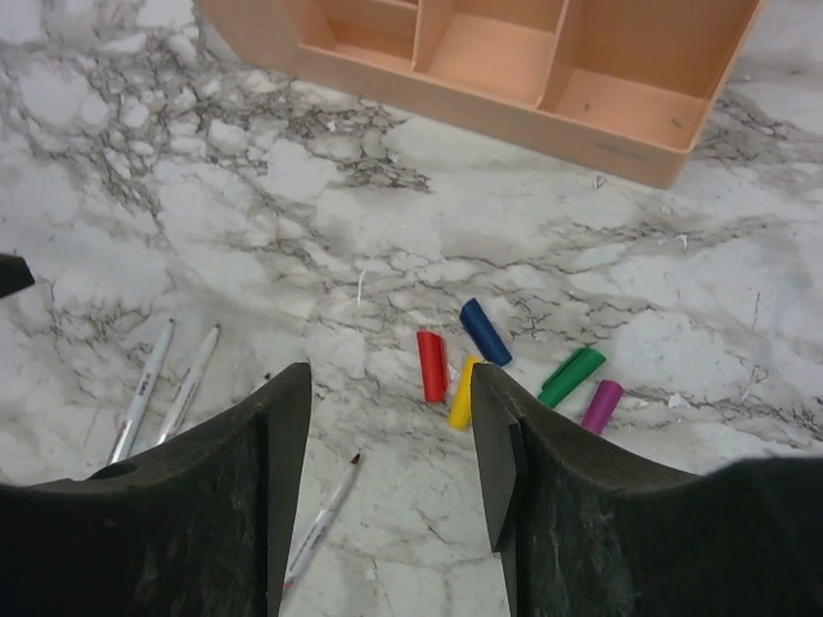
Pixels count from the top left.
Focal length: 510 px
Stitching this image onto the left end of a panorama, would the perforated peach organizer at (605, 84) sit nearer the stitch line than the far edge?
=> Yes
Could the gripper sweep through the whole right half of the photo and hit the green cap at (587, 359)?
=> Yes
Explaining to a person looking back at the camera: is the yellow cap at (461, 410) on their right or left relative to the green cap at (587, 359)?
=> Right
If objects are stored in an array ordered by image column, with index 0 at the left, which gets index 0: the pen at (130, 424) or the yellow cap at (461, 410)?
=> The pen
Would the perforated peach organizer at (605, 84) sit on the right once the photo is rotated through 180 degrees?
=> No
